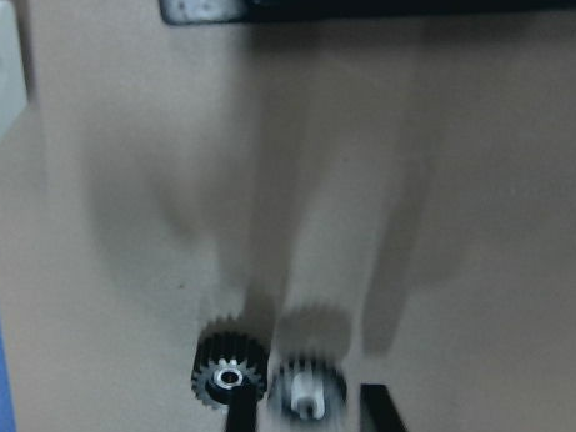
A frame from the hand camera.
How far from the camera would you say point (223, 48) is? around 12.8 centimeters
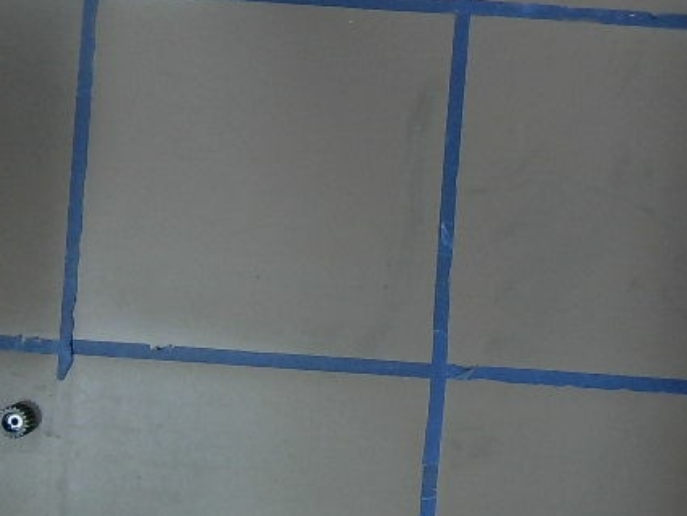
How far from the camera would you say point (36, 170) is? around 50.7 centimeters
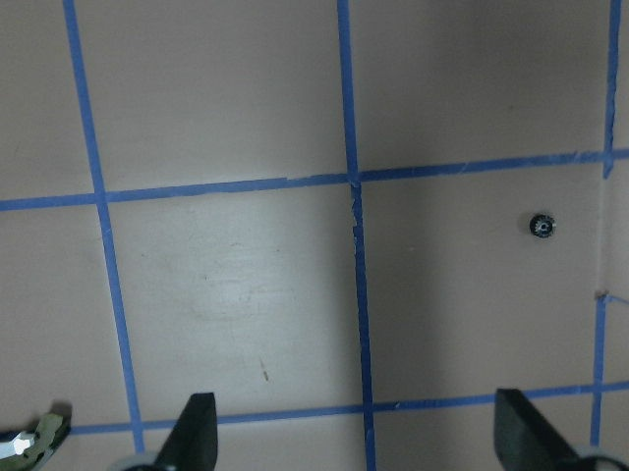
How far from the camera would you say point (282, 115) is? around 42.1 centimeters
